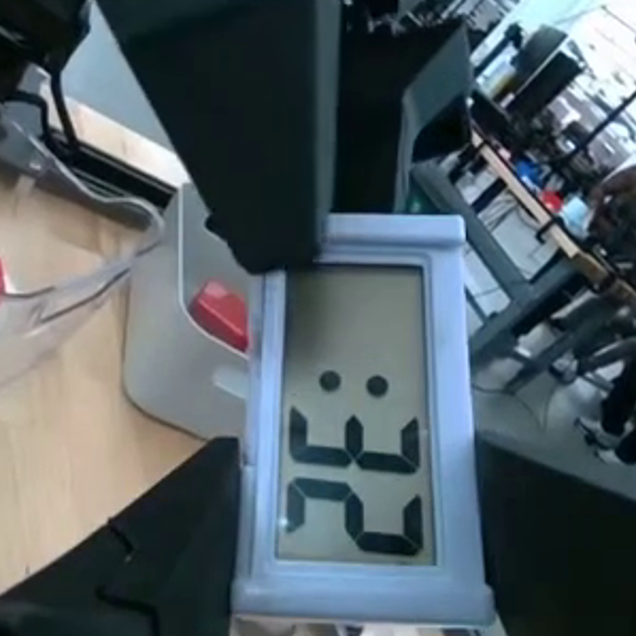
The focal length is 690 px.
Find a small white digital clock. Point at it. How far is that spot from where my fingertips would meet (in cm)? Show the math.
Where the fingertips would meet: pixel (361, 468), depth ≈ 10.9 cm
Small white digital clock: pixel (360, 520), depth ≈ 9.5 cm
Ahead = object depth - fingertip depth = 9.5 - 10.9 = -1.4 cm
Right of the fingertips ≈ -0.1 cm
Down from the fingertips ≈ 0.5 cm
Straight-line distance = √(ahead² + right² + down²) = √((-1.4)² + (-0.1)² + 0.5²) = 1.5 cm
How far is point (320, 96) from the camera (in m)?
0.09
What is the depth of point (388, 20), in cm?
15.9
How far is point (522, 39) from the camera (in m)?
4.23
